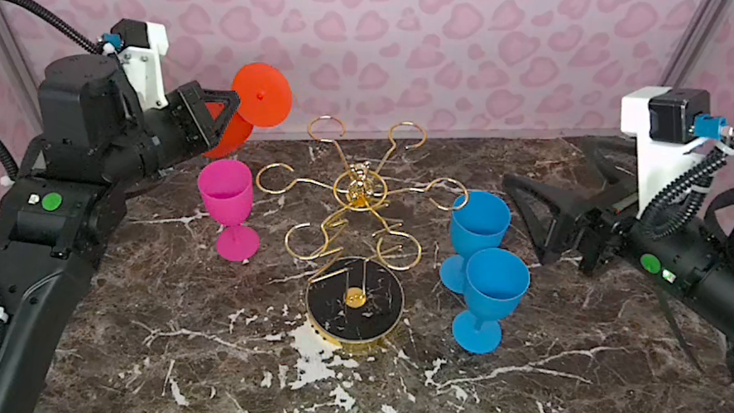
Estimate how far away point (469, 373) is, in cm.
92.0
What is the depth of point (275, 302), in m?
0.998
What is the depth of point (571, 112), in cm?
122.8
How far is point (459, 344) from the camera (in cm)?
95.1
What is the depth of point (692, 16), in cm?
106.2
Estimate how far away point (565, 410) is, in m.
0.886
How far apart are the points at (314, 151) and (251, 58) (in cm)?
21.6
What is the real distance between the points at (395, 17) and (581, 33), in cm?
33.9
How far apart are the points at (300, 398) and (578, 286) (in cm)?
48.8
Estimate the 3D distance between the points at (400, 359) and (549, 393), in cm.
21.7
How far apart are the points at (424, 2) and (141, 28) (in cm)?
58.7
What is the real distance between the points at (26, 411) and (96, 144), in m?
0.210
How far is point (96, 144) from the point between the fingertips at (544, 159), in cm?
38.3
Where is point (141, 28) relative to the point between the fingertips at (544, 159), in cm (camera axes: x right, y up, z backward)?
-37.1, 13.1, -6.7
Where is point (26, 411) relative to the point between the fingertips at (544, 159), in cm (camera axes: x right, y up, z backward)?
-40.6, -18.5, 9.7
